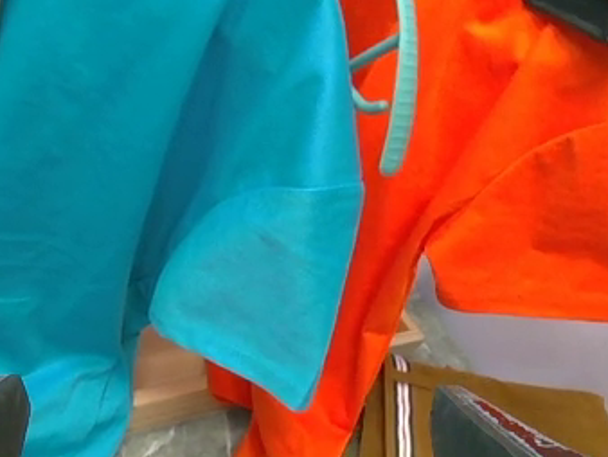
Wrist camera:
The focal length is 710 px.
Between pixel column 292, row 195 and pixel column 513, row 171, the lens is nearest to pixel column 292, row 195.
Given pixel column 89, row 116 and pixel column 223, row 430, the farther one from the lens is pixel column 223, row 430.
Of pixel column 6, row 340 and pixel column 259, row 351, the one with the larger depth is pixel column 6, row 340.
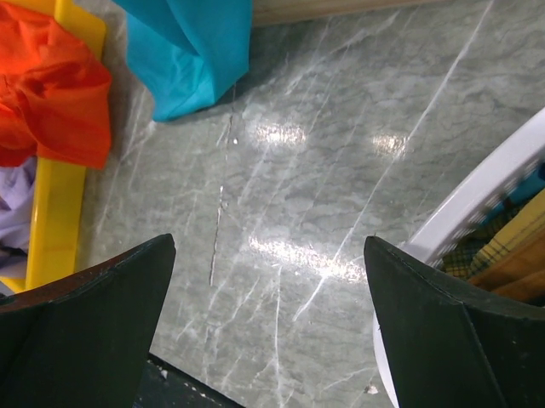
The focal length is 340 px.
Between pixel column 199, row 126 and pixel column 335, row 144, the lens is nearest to pixel column 335, row 144.
